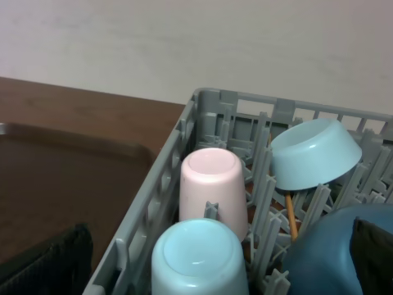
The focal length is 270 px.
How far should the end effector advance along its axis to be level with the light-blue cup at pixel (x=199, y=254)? Approximately 4.8 centimetres.
